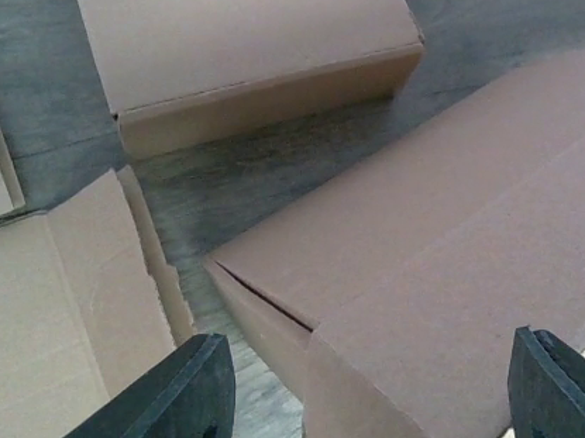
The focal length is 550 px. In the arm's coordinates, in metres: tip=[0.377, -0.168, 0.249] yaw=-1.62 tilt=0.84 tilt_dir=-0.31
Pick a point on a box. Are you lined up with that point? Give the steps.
Box: pixel (553, 200)
Spot straight below the gripper: (321, 368)
Gap right in the picture ≈ 0.075 m
Gap up in the picture ≈ 0.050 m
Picture right, in the arm's axes = (cos(yaw), sin(yaw)) = (cos(-1.62), sin(-1.62)) = (-0.049, -0.999)
Picture up, in the arm's axes = (-sin(yaw), cos(yaw)) = (0.999, -0.049)
Move = gap right * picture right + gap up * picture up = 0.075 * (-0.049, -0.999) + 0.050 * (0.999, -0.049) = (0.046, -0.077) m
Target = tip + move = (0.377, -0.168) + (0.046, -0.077) = (0.423, -0.245) m
Length of the move = sqrt(0.046^2 + (-0.077)^2) = 0.090 m
Lined up (within 0.02 m)? 0.090 >= 0.02, so no
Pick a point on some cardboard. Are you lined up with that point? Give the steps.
Cardboard: pixel (243, 4)
Spot straight below the gripper: (321, 368)
Gap right in the picture ≈ -0.026 m
Gap up in the picture ≈ 0.194 m
Picture right, in the arm's axes = (cos(yaw), sin(yaw)) = (cos(-1.62), sin(-1.62)) = (-0.049, -0.999)
Picture up, in the arm's axes = (-sin(yaw), cos(yaw)) = (0.999, -0.049)
Move = gap right * picture right + gap up * picture up = -0.026 * (-0.049, -0.999) + 0.194 * (0.999, -0.049) = (0.195, 0.016) m
Target = tip + move = (0.377, -0.168) + (0.195, 0.016) = (0.572, -0.152) m
Length of the move = sqrt(0.195^2 + 0.016^2) = 0.196 m
Lined up (within 0.02 m)? 0.196 >= 0.02, so no
